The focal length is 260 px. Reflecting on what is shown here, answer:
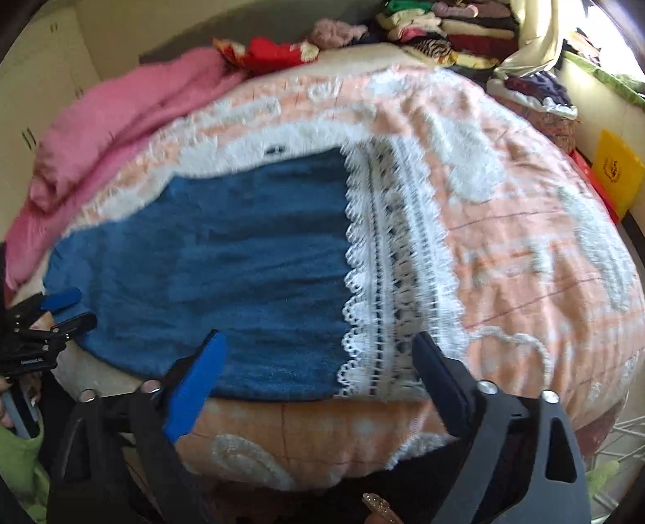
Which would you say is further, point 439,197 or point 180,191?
point 180,191

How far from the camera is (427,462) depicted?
106 mm

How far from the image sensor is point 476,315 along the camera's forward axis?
0.438ft

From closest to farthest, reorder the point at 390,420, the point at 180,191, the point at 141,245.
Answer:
the point at 390,420 < the point at 141,245 < the point at 180,191

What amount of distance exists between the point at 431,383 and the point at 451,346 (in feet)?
0.116

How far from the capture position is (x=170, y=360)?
0.148m

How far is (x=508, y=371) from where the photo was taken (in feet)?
0.369

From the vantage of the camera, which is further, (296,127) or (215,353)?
(296,127)

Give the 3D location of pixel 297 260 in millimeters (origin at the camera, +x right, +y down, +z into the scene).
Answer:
(-17, -1, 171)

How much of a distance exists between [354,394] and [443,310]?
0.208 feet

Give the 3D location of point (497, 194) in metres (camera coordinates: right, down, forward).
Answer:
(0.158, -0.061, 0.183)

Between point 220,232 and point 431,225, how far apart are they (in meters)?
0.168

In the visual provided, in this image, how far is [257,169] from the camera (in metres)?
0.242

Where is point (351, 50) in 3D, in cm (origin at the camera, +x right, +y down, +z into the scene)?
(15.8, -113.4, 100.1)

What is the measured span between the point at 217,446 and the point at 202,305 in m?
0.107

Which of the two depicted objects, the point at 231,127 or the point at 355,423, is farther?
the point at 231,127

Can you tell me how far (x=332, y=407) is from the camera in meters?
0.129

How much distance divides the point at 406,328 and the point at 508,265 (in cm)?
9.4

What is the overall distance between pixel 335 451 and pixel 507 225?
0.205 meters

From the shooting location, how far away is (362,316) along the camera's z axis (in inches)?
5.50

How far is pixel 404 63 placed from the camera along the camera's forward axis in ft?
2.051

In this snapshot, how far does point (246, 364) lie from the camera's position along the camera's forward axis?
5.56 inches

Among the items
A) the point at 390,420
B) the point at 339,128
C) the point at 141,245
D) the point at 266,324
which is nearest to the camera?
the point at 390,420
